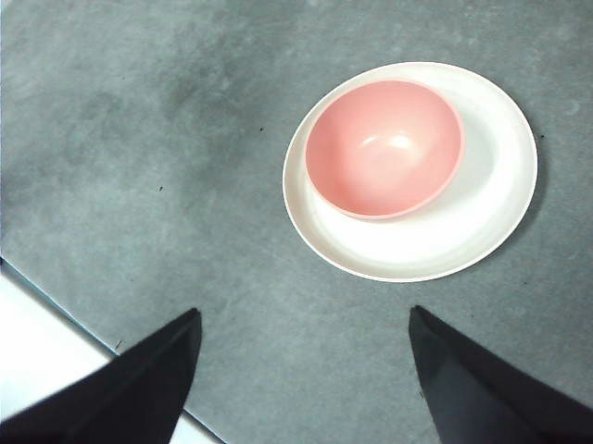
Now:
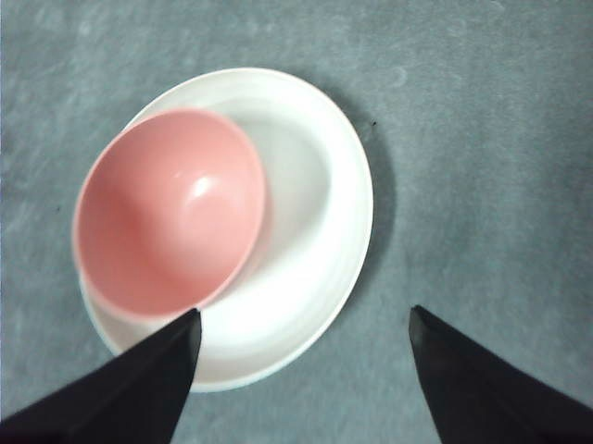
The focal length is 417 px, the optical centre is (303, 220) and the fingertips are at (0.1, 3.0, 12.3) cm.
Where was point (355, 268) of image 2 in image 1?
[502, 234]
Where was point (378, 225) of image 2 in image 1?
[527, 210]
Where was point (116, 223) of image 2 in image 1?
[324, 148]
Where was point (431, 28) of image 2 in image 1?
out of view
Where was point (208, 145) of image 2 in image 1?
[414, 113]
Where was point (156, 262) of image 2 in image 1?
[341, 184]
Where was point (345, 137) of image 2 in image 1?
[520, 138]
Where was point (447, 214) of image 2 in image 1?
[584, 218]
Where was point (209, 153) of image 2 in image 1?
[411, 119]
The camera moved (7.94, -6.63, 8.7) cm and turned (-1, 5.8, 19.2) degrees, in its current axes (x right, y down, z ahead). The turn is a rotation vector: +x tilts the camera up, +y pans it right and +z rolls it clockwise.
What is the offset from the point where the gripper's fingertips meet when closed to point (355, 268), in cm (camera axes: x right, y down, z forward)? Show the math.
Same point in image 1: (502, 234)
Lens distortion: small
Without the rotation = (502, 234) rotated by (1, -5.8, -19.2) degrees = (446, 170)
Parallax in y = 170 − 268 = -98 px
Pixels from centre = 170 − 220 = -50 px
Depth = (focal length × move down − pixels from centre × move ahead) ÷ parallax = (417 × (-6.63) − (-50) × 8.7) ÷ (-98) = (-2764.71 − (-435)) ÷ (-98) = -2329.71 ÷ (-98) = 23.8 cm
Right of the camera = (x − centre x) × depth ÷ focal length = (355 − 303) × 23.8 ÷ 417 = 3.0 cm
Down from the camera = (y − centre y) × depth ÷ focal length = (268 − 220) × 23.8 ÷ 417 = 2.7 cm
From the fingertips = (right, down, depth) − fingertips = (3.0, 2.7, 23.8) − (0.1, 3.0, 12.3) = (2.9, -0.3, 11.5) cm
Is that point where the fingertips would close? no
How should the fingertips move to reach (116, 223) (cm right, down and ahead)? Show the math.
Same point in image 1: (324, 148)
Lens distortion: small
Without the rotation = (324, 148) rotated by (1, -5.8, -19.2) degrees = (256, 145)
Parallax in x = 256 − 116 = 140 px
Pixels from centre = 256 − 303 = -47 px
Depth = (focal length × move right − pixels from centre × move ahead) ÷ parallax = (417 × 7.94 − (-47) × 8.7) ÷ 140 = (3310.98 − (-408.9)) ÷ 140 = 3719.88 ÷ 140 = 26.6 cm
Right of the camera = (x − centre x) × depth ÷ focal length = (116 − 303) × 26.6 ÷ 417 = -11.9 cm
Down from the camera = (y − centre y) × depth ÷ focal length = (223 − 220) × 26.6 ÷ 417 = 0.2 cm
From the fingertips = (right, down, depth) − fingertips = (-11.9, 0.2, 26.6) − (0.1, 3.0, 12.3) = (-12.0, -2.8, 14.3) cm
Is that point where the fingertips would close? no
